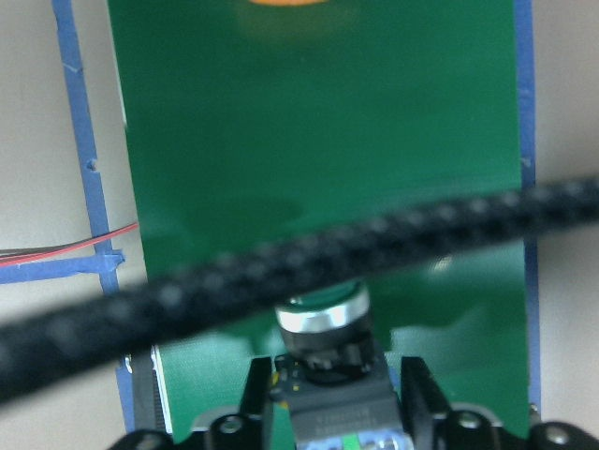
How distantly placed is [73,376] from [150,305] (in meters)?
0.03

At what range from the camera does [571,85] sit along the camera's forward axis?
0.776 feet

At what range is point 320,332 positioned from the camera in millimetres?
142

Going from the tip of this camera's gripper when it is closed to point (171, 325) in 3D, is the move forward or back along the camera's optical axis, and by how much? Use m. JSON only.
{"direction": "back", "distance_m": 0.018}

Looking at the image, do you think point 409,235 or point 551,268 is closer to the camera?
point 409,235

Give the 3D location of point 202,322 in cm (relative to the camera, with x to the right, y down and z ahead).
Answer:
(-3.4, 3.3, 14.7)

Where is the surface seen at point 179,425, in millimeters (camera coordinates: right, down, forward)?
(-50, 81, 174)

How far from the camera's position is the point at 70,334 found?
0.13m

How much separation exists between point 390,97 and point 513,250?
75 millimetres

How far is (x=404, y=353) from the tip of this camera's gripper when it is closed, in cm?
3.1

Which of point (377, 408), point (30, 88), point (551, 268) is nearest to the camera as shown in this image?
point (377, 408)

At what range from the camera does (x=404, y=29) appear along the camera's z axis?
155mm

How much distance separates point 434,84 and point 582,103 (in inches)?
5.28

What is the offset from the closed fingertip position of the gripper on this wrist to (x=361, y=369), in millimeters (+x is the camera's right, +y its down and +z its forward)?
(8, -10, -16)

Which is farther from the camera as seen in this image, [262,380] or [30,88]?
[30,88]

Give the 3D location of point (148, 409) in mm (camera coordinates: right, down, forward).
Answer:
(-88, 105, 245)

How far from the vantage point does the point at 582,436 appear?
10.2 cm

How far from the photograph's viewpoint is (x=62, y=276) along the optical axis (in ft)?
0.79

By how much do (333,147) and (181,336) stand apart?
85mm

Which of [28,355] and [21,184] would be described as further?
[21,184]

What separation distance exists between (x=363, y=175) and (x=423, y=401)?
79mm

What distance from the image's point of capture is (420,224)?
160 mm

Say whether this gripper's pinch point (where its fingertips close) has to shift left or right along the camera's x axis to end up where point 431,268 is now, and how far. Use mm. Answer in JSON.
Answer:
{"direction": "right", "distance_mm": 37}

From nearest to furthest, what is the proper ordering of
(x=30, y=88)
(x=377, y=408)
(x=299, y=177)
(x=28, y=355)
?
(x=28, y=355), (x=377, y=408), (x=299, y=177), (x=30, y=88)

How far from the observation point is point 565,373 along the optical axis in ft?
0.85

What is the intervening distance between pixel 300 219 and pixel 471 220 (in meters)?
0.06

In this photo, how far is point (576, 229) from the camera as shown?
24.6 cm
